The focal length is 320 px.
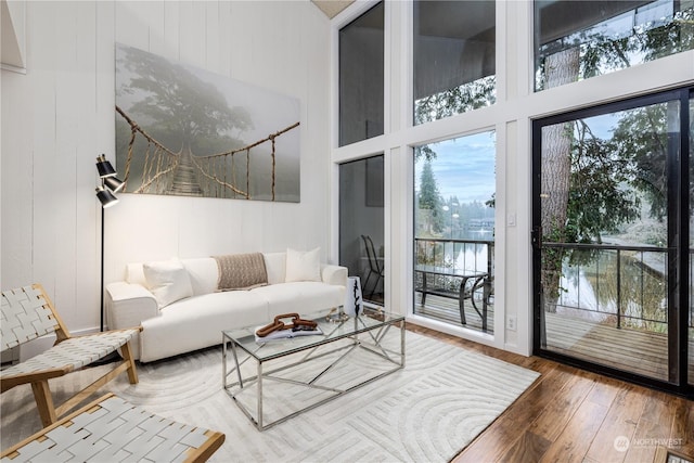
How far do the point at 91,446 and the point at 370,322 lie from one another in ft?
5.48

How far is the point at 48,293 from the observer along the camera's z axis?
2715mm

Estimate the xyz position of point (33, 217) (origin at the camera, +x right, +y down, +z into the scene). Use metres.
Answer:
(-2.56, -0.12, 2.65)

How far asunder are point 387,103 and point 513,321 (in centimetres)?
271

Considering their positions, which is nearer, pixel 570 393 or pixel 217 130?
pixel 570 393

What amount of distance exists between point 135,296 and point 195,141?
5.79 ft

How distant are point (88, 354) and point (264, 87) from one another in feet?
10.9

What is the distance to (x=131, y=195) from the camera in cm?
311

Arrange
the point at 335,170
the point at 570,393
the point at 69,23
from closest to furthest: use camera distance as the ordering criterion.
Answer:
the point at 570,393 < the point at 69,23 < the point at 335,170

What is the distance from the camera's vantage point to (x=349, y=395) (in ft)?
6.86

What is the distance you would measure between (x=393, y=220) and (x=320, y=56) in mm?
2627

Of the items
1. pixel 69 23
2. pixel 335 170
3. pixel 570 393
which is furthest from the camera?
pixel 335 170

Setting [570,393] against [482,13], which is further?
[482,13]

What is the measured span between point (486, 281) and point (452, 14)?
2813 millimetres

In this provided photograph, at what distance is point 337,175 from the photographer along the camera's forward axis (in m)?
4.65

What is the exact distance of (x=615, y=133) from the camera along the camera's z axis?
2.38 metres

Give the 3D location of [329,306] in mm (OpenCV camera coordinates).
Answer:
(-199, 833, 3607)

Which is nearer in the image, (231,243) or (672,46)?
(672,46)

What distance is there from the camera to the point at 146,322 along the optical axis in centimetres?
245

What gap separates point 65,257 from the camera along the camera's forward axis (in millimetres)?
2797

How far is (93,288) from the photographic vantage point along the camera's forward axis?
9.61ft

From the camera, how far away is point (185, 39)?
135 inches

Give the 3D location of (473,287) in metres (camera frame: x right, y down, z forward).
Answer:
(1.29, 0.57, 3.30)
